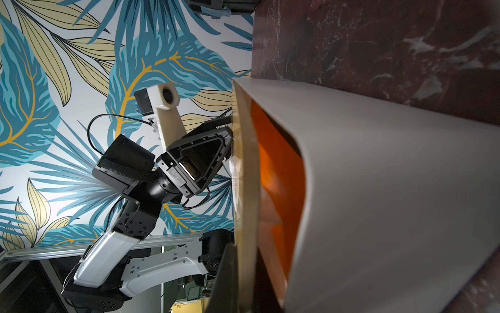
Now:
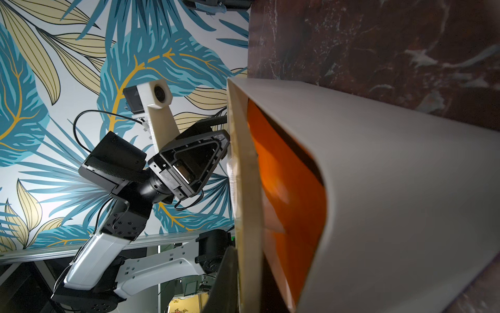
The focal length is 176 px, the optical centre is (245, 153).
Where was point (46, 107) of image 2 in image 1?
[57, 109]
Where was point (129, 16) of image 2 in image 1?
[137, 21]
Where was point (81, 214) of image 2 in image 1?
[88, 213]
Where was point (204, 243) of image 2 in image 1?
[208, 243]
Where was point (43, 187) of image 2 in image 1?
[52, 186]
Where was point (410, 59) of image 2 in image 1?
[408, 47]
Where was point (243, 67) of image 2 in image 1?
[247, 69]
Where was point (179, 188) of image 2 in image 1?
[185, 185]
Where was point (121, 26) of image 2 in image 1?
[130, 31]
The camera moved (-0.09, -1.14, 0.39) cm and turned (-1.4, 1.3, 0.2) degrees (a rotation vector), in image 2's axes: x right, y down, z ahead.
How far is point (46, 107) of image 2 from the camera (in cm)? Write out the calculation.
Same point in image 1: (57, 109)
Lens distortion: small
Without the rotation = (57, 109) rotated by (1.4, -1.3, -0.2) degrees = (47, 104)
Disparity in y = 104 - 107 = -3 px, too small to triangulate
Estimated depth ≈ 51.3 cm
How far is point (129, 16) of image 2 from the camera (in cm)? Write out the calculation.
Same point in image 1: (137, 21)
Lens distortion: small, but non-square pixels can throw off triangulation
Estimated depth ≈ 47.4 cm
